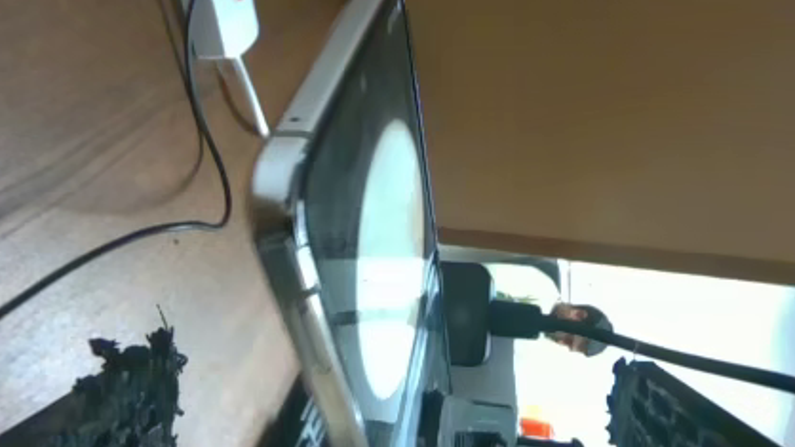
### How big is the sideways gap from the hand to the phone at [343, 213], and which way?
1.0 centimetres left

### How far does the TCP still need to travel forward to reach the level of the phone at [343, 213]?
2.0 centimetres

